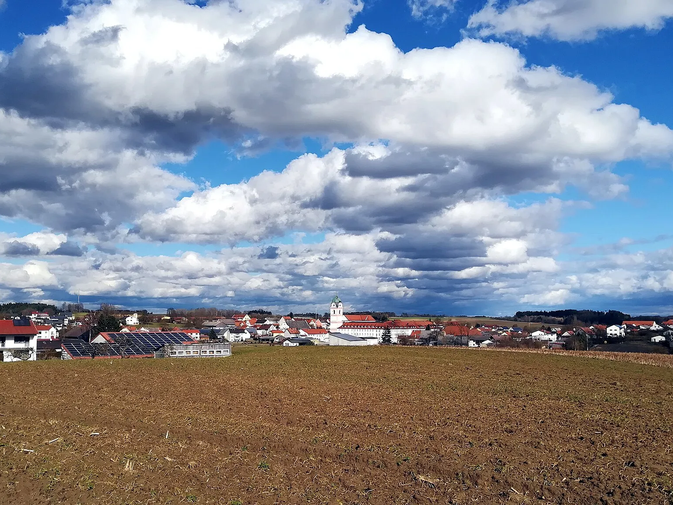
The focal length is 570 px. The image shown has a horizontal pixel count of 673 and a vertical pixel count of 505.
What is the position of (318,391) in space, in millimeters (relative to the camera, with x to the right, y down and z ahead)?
(-1251, 9432, 38348)

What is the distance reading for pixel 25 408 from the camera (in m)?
29.5

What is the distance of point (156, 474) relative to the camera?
1798 cm

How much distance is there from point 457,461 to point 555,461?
3.50 metres

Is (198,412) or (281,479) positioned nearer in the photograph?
(281,479)

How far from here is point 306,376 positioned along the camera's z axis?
48.5 metres

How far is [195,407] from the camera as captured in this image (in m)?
30.5

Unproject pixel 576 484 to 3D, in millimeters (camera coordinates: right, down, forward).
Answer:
(7373, 7147, 17747)

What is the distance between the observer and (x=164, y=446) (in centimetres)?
2138

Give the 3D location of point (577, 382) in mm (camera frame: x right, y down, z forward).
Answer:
(19172, 10386, 45904)

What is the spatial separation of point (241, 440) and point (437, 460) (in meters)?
7.90

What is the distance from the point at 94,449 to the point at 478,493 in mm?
13708

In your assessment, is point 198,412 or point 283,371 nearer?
point 198,412

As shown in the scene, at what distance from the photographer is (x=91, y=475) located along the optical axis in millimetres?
17784

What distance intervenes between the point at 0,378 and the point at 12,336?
125 ft

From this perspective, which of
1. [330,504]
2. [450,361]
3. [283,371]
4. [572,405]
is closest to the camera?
[330,504]

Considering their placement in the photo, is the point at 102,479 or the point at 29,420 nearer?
the point at 102,479

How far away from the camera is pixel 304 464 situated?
63.5 ft

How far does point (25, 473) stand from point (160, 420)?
8584 millimetres

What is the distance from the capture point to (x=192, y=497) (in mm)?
16057

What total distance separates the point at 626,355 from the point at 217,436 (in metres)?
69.1

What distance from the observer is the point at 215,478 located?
58.4 feet

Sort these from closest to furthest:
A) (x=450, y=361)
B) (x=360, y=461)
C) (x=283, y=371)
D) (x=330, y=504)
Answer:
(x=330, y=504) < (x=360, y=461) < (x=283, y=371) < (x=450, y=361)
